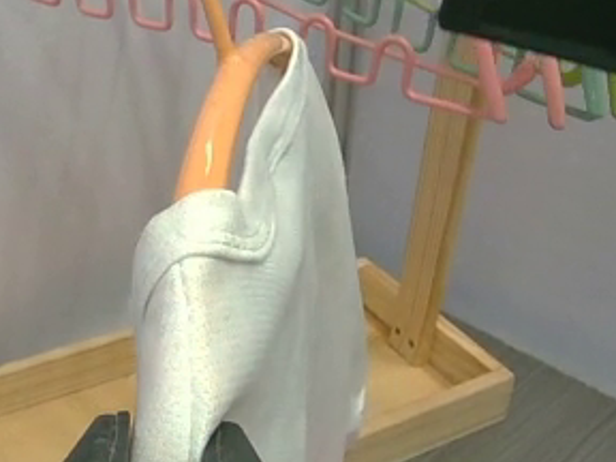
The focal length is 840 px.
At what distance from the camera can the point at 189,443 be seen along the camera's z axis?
0.126m

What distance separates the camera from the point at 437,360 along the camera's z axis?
2.832 feet

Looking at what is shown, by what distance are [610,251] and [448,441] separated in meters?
0.258

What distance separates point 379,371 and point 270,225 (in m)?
0.702

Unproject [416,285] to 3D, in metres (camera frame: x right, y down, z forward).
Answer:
(0.102, 0.055, 0.841)

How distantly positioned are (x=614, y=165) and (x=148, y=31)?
45.5cm

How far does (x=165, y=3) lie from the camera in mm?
802

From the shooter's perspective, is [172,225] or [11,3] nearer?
[172,225]

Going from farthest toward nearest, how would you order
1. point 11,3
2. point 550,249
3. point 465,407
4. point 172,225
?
point 550,249
point 465,407
point 11,3
point 172,225

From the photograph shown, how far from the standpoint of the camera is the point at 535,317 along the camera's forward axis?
959 millimetres

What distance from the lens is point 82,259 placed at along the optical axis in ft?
2.751

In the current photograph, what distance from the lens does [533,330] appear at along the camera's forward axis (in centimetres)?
96.6

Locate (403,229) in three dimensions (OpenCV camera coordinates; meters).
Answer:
(0.111, 0.002, 1.051)

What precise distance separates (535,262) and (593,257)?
0.208 feet

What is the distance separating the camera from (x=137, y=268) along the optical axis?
6.07 inches

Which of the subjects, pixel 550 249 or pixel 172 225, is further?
pixel 550 249

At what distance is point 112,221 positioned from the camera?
2.794ft

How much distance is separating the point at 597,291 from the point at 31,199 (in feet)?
1.872

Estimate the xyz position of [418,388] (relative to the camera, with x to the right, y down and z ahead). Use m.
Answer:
(0.106, 0.155, 0.836)

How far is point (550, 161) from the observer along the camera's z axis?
890 mm

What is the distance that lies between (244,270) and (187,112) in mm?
741

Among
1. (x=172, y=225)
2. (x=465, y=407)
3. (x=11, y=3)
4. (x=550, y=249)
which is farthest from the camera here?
(x=550, y=249)

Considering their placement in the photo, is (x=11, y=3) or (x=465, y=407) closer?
(x=11, y=3)
